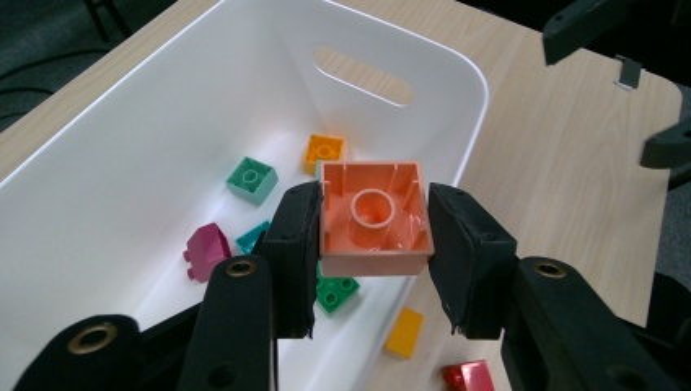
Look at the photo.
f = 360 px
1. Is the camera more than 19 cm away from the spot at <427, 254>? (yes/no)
no
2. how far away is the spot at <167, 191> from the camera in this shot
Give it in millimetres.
That's 259 mm.
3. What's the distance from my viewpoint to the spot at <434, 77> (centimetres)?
I'd estimate 23.2 cm.
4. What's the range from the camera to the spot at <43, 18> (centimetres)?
Looks like 133.9 cm.
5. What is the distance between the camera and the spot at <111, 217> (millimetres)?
Roughly 222 mm from the viewpoint.
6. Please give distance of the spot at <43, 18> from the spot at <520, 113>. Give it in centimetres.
It's about 174.7 cm.
